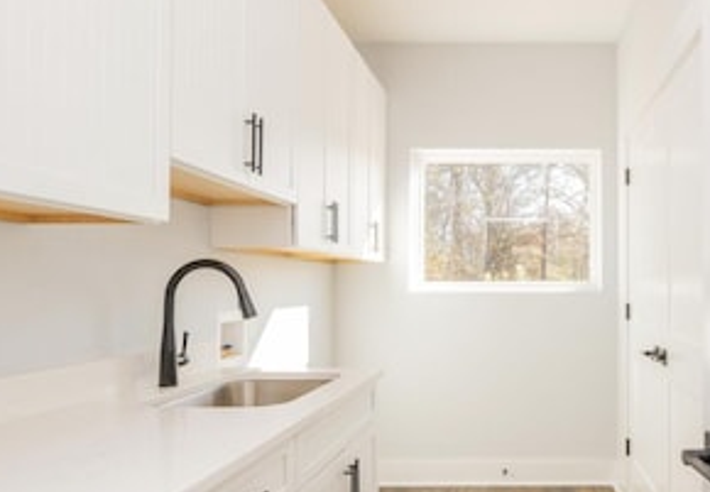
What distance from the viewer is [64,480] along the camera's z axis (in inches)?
43.7

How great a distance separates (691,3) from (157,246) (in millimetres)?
1854

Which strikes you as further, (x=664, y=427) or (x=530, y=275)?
(x=530, y=275)

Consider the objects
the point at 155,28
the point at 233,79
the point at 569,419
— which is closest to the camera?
the point at 155,28

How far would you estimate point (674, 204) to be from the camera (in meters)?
2.43

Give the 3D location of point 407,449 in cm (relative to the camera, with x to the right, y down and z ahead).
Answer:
(33, 120, 392)

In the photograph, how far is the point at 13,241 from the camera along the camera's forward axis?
1631mm

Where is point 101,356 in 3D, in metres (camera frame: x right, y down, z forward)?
(-0.62, 0.29, 1.89)

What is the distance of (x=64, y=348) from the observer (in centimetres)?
177

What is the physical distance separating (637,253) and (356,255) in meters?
1.41

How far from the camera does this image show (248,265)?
9.45 feet

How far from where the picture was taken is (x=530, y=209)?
12.9ft

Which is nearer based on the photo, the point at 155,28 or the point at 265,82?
the point at 155,28

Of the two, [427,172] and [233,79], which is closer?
[233,79]

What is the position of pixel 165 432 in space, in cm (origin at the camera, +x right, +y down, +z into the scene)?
(-37, 38, 146)

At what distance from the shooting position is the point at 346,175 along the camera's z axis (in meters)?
3.05

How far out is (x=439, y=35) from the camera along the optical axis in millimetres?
3930

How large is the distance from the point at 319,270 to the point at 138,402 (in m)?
1.94

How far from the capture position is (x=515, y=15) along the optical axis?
3.55 meters

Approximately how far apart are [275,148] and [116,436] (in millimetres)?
1020

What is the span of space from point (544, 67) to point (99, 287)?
2926 mm

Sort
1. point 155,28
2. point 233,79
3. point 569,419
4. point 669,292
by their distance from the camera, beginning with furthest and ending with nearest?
point 569,419
point 669,292
point 233,79
point 155,28

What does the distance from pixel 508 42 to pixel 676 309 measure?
7.03 feet
